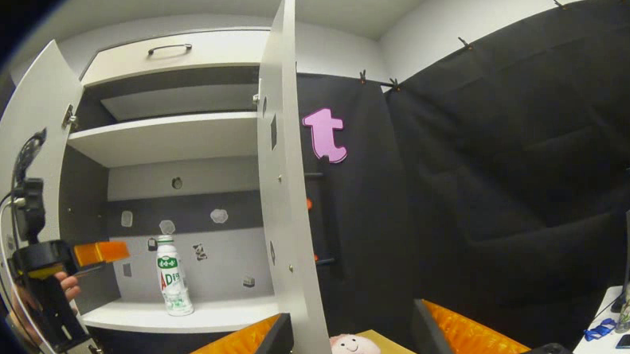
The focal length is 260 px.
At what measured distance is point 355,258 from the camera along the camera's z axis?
1156 millimetres

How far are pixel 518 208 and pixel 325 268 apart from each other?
92.2 cm

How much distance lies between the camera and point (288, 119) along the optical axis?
0.847ft

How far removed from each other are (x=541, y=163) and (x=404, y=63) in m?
1.644

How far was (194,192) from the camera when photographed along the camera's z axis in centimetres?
80.5

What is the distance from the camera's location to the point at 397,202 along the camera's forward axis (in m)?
1.312

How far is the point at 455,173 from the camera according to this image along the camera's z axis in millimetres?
1096

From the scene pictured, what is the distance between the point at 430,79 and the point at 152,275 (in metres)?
1.586

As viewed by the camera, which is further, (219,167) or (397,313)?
(397,313)

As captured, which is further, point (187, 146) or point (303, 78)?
point (303, 78)

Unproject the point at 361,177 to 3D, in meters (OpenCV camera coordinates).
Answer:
(0.241, -0.002, 1.292)

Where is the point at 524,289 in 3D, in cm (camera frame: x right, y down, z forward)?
(89.2, 53.1, 71.1)

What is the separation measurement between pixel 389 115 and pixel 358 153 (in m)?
0.408

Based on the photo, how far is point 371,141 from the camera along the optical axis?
1.376 m

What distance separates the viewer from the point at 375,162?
1.343m

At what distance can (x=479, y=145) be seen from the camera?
94.5 cm

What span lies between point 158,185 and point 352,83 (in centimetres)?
125.1

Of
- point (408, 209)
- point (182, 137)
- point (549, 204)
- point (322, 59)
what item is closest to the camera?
point (182, 137)

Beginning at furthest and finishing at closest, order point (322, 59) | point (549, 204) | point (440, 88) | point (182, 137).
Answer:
point (322, 59), point (440, 88), point (549, 204), point (182, 137)

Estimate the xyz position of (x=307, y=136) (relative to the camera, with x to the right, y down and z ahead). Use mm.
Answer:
(-42, -231, 1261)

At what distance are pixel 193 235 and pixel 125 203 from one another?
27.6cm

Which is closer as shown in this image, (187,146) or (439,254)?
(187,146)

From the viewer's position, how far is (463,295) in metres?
0.973
